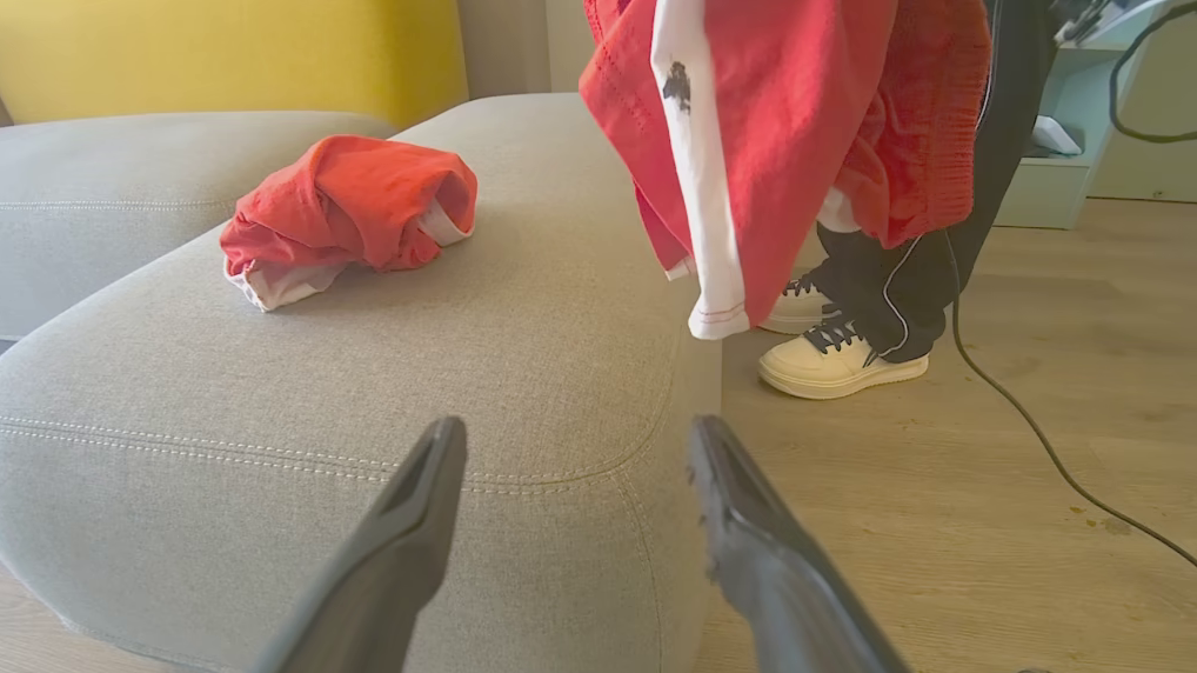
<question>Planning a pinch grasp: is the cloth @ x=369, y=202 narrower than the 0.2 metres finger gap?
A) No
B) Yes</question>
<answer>B</answer>
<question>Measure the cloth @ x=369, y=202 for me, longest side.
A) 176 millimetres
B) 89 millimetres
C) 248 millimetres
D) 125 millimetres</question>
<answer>A</answer>
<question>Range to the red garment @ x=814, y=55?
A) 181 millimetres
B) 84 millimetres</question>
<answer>A</answer>
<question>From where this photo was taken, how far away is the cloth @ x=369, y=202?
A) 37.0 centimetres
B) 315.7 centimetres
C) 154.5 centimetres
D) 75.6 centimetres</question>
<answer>A</answer>
